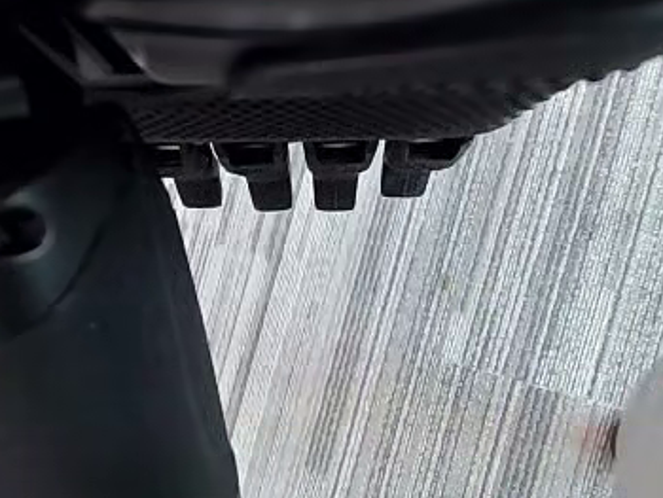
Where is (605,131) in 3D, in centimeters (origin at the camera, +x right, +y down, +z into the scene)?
(27.1, -11.5, 60.6)

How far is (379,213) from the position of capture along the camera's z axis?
26.20 inches

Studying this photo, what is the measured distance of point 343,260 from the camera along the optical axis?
0.668 m

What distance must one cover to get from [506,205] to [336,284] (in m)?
0.201

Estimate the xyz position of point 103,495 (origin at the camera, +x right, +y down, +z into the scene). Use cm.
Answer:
(-2.2, 2.3, 5.1)

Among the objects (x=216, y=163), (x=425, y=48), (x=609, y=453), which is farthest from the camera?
(x=609, y=453)

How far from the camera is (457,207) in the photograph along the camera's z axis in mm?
638

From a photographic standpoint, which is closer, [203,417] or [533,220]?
[203,417]

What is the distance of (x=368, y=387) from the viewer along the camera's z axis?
627 mm

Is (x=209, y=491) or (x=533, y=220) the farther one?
(x=533, y=220)

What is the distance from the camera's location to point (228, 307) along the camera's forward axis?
0.707 meters

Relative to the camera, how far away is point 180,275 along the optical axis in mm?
60

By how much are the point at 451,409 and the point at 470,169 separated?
0.846 ft

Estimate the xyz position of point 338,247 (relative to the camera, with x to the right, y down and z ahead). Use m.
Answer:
(0.008, -0.001, 0.674)

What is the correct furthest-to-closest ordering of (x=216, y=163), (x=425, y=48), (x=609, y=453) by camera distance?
(x=609, y=453), (x=216, y=163), (x=425, y=48)

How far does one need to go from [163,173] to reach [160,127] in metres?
0.022

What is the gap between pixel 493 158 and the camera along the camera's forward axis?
25.08 inches

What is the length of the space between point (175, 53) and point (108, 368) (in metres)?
0.028

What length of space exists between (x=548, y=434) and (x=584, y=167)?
0.267m

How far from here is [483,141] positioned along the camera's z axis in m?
0.644

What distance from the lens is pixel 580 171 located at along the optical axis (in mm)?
605

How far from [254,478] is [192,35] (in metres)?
0.673
